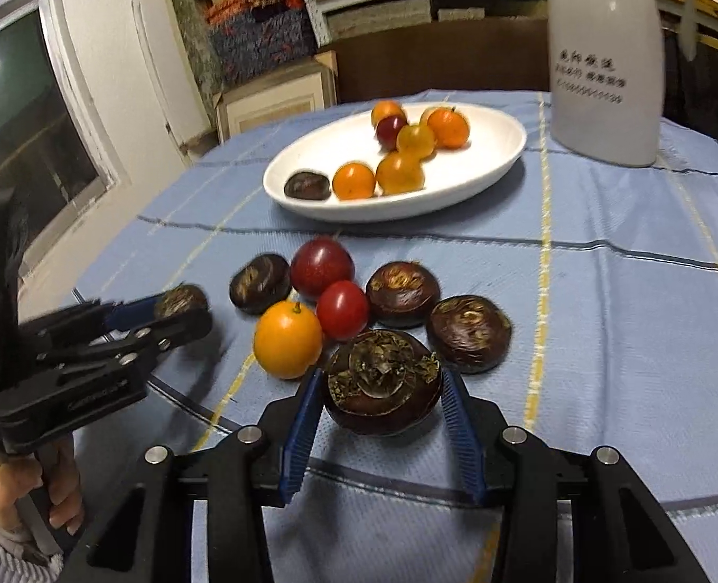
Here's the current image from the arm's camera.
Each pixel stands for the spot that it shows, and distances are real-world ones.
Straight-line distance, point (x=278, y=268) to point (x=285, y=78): 1.22 metres.
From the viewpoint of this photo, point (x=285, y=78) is 1.07 metres away.
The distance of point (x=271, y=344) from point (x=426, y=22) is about 1.19 metres.
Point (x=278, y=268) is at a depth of 0.21 metres.
